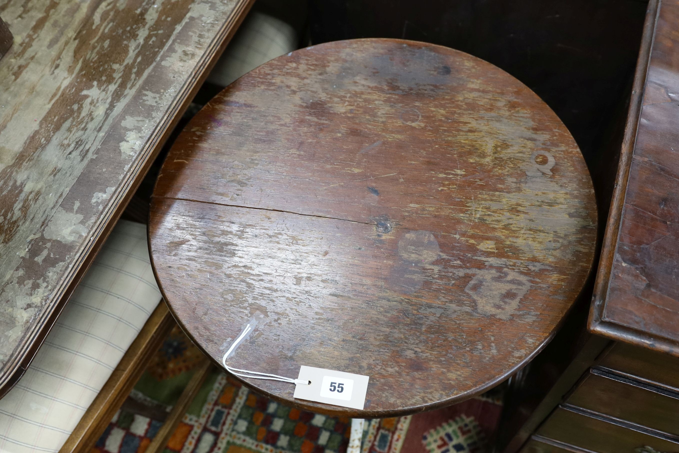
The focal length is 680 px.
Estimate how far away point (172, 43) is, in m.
0.86
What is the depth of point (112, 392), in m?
0.86
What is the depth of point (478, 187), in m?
0.81
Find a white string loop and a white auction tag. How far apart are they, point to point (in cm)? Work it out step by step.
White string loop: at (250, 372), depth ≈ 70.2 cm
White auction tag: at (332, 387), depth ≈ 69.2 cm
Gap in the image plane ≈ 8.6 cm
Depth gap = 70.2 − 69.2 = 1.0 cm
Distance = √(gap in the image plane² + depth gap²) = √(8.6² + 1.0²) = 8.7 cm
